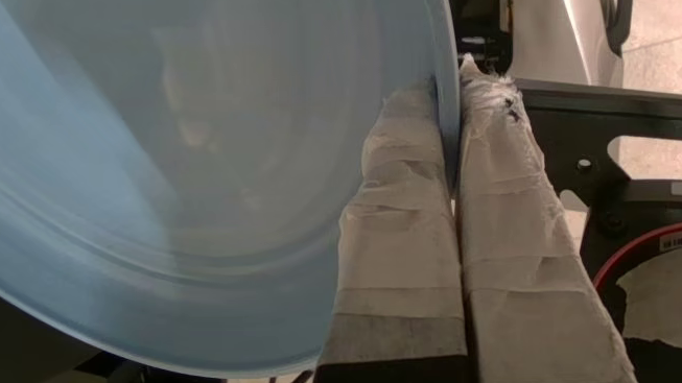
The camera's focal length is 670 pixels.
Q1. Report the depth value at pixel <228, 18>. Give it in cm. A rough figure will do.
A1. Pixel <228, 18> sits about 17 cm away.

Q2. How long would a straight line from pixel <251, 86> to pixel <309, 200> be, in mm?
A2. About 34 mm apart.

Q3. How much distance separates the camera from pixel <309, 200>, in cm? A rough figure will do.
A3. Pixel <309, 200> sits about 18 cm away.

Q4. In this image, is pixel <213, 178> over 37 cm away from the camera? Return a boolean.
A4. false

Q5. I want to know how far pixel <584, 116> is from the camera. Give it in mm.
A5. It's about 244 mm away.

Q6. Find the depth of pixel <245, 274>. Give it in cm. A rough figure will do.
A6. Roughly 20 cm.

